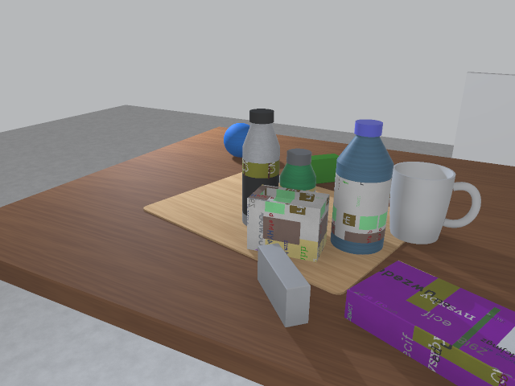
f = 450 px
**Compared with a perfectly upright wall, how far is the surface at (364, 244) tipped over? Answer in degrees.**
About 1 degree.

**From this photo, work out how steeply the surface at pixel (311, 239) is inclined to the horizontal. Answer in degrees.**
About 90 degrees.

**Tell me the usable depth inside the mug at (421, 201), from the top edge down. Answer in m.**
About 0.081 m.

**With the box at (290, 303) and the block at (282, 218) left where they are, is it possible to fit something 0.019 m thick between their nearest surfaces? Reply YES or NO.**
YES.

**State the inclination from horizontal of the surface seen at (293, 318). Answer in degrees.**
About 90 degrees.

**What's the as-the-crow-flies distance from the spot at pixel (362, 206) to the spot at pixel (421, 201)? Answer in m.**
About 0.077 m.

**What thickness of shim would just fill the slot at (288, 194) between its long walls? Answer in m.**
About 0.024 m.

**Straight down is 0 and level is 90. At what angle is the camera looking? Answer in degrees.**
About 69 degrees.

